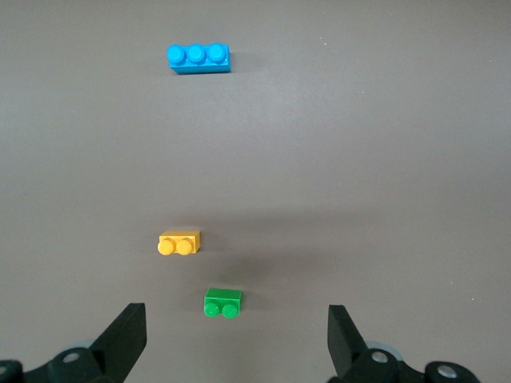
**What's the as-the-crow-flies distance from the blue three-stud brick near (200, 57) to the yellow block near (180, 242)?
a) 49.0 in
b) 11.6 in
c) 23.9 in
d) 100.4 in**
b

**Am I right that the green two-stud brick near (223, 303) is wider than 6.1 in?
a) Yes
b) No**
b

